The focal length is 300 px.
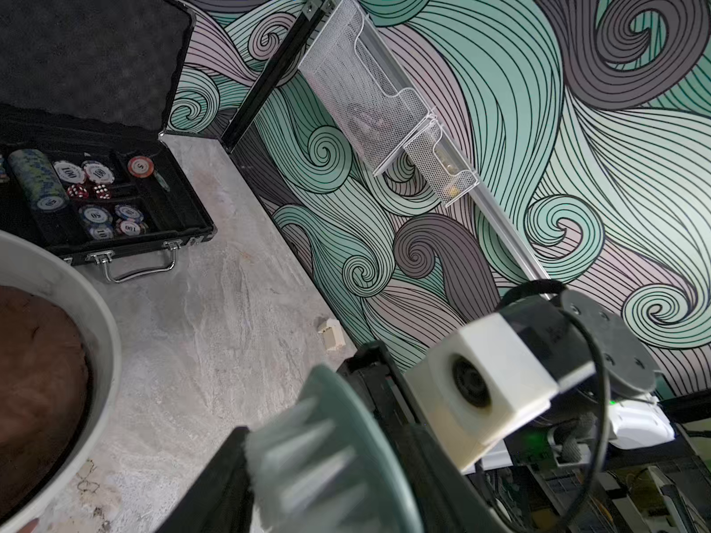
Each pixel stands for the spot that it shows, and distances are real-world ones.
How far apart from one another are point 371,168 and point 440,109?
17.7cm

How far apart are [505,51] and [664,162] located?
31.9 cm

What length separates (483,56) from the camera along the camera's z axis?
59.4 centimetres

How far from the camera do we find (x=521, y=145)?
60.7cm

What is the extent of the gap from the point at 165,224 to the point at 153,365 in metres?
0.22

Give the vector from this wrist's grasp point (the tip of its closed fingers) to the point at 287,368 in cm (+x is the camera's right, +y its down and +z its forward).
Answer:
(-12.5, 13.2, 46.8)

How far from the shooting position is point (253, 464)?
0.07m

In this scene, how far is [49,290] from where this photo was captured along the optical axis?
0.23 meters

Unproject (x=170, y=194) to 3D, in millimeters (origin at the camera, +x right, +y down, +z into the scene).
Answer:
(-341, -123, 523)

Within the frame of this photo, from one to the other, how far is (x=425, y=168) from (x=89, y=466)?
0.66 metres

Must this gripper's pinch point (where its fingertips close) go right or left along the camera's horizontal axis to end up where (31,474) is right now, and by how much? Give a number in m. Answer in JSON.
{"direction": "left", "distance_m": 0.222}

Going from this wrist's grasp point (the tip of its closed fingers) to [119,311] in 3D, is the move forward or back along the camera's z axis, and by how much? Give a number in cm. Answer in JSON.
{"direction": "forward", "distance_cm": 29.1}

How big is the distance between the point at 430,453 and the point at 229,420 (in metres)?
0.44

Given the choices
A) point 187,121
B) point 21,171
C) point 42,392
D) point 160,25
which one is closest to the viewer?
point 42,392

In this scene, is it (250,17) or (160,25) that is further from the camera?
(250,17)

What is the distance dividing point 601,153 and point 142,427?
2.696ft

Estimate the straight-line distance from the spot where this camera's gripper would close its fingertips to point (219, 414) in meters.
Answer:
0.41

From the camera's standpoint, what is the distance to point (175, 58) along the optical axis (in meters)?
0.48

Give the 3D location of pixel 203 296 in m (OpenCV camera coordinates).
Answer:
(-0.267, 0.050, 0.500)

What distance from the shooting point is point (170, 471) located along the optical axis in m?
0.35

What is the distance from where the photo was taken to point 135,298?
41.1 centimetres

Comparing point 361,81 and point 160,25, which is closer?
point 160,25

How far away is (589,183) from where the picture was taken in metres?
0.59

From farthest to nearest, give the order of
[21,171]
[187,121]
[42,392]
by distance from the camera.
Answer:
[187,121]
[21,171]
[42,392]

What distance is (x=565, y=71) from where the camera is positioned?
22.04 inches

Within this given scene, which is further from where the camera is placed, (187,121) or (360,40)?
(187,121)

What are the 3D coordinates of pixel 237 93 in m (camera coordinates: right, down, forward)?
(-0.292, -0.396, 0.715)
